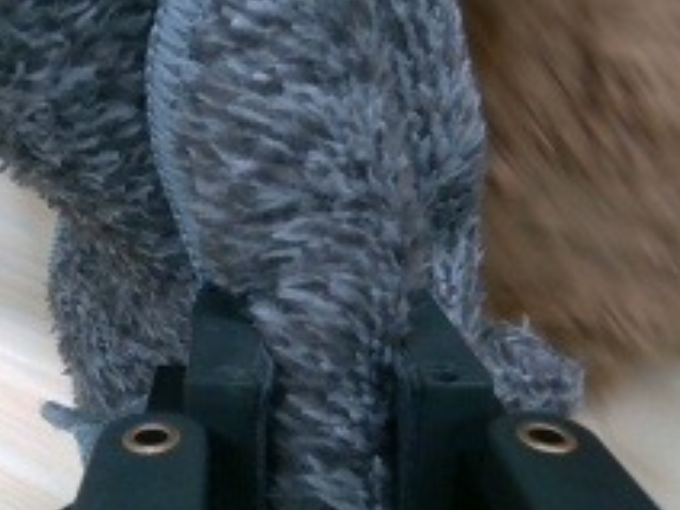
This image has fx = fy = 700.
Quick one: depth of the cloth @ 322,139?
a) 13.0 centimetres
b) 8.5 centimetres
b) 8.5 centimetres

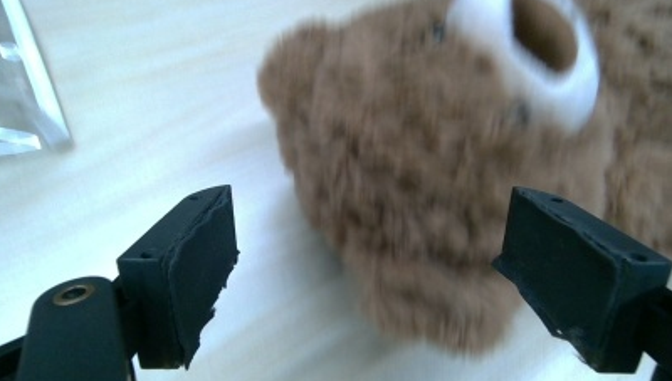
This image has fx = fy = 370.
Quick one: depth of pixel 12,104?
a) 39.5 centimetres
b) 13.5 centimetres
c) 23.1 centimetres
c) 23.1 centimetres

